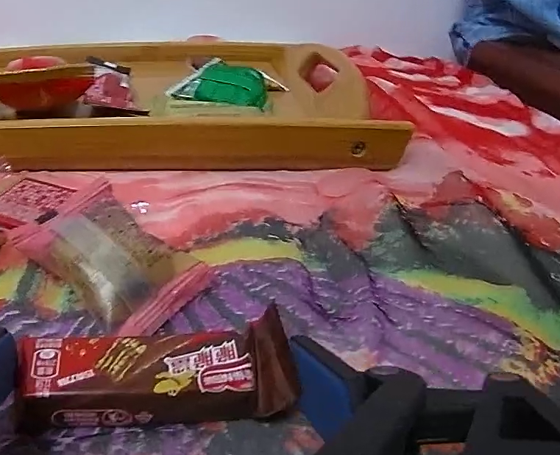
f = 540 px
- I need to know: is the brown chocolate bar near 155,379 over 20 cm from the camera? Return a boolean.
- False
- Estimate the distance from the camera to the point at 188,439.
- 13.4 cm.
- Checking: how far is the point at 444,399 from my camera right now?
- 9.4 cm.
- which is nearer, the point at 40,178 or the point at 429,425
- The point at 429,425.
